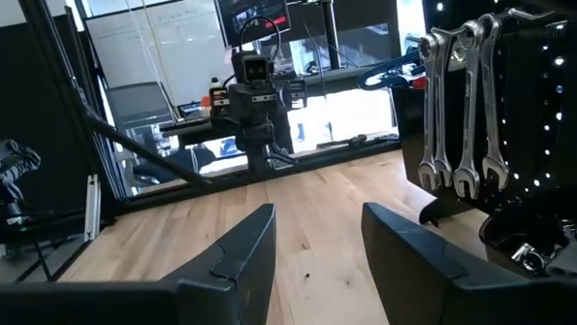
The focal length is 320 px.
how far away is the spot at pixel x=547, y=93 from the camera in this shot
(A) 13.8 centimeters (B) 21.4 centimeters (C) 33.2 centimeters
B

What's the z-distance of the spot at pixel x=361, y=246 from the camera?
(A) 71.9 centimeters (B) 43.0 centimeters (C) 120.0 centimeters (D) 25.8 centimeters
B

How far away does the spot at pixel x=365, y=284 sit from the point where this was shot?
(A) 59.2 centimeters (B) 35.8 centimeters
B

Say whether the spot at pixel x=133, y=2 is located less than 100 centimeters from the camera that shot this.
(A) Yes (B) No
B

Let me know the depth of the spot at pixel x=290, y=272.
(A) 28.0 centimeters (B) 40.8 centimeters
B

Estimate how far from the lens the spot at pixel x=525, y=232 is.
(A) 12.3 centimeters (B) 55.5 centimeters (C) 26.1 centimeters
C

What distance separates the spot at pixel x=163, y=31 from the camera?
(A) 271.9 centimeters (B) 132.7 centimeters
A

